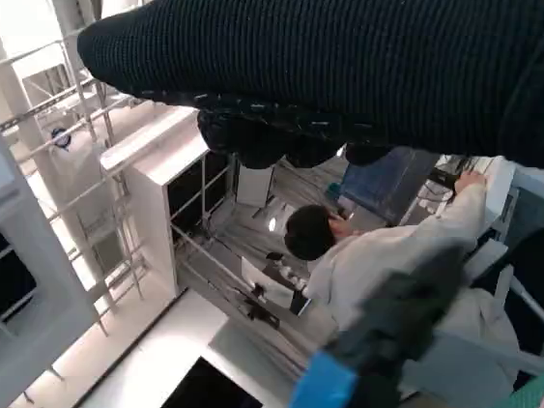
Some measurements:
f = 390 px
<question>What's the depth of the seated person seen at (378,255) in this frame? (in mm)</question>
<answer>approx. 1018 mm</answer>
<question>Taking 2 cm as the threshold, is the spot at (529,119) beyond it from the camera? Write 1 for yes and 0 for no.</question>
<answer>1</answer>
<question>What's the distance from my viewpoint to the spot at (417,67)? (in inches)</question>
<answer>approx. 2.5 in</answer>
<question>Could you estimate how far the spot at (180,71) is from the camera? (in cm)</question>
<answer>approx. 8.1 cm</answer>
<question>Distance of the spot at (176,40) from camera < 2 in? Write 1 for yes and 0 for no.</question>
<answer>0</answer>
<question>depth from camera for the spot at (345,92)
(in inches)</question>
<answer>approx. 2.8 in</answer>
